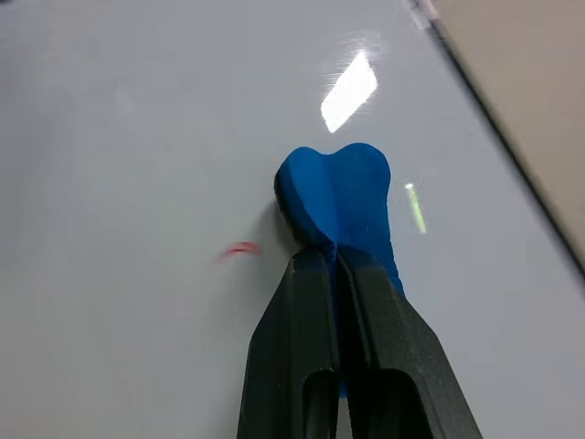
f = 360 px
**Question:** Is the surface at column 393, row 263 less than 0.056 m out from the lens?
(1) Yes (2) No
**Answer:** 2

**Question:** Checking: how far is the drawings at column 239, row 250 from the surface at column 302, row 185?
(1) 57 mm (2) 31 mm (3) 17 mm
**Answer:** 2

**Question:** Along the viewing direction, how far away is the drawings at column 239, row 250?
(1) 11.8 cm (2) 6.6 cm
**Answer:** 1

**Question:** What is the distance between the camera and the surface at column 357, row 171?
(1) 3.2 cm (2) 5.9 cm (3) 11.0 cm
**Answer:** 3

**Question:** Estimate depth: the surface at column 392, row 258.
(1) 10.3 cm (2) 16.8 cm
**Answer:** 1

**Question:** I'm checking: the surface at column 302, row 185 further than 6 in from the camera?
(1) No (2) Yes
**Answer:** 1

